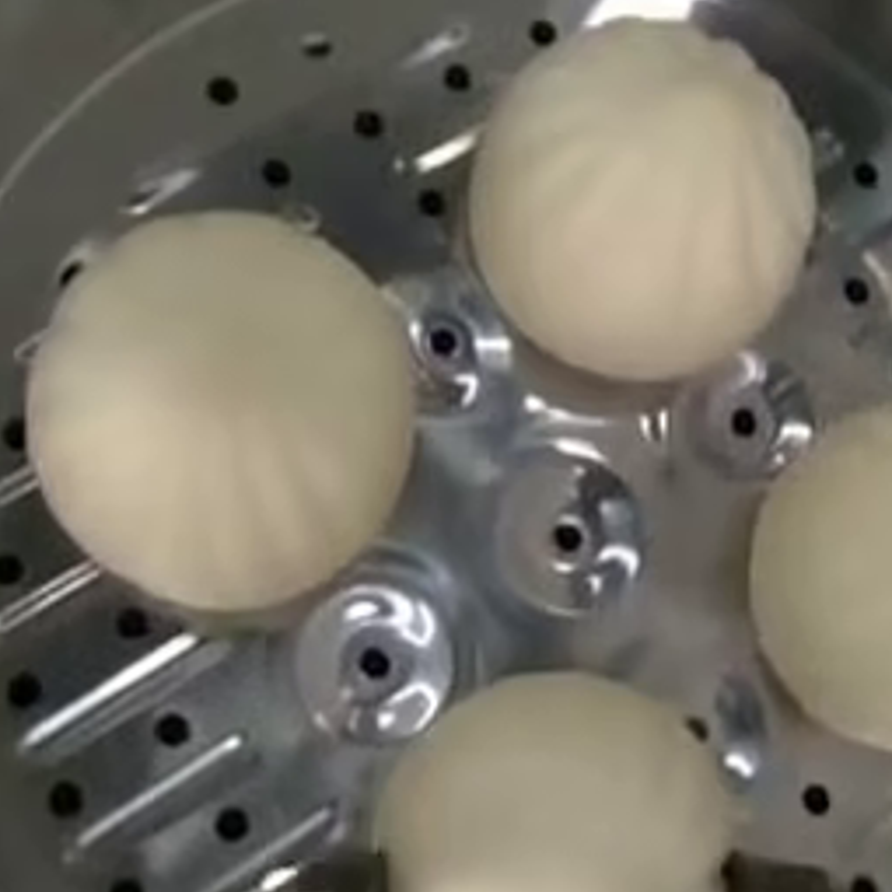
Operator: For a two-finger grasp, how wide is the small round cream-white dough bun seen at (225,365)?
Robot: 67 mm
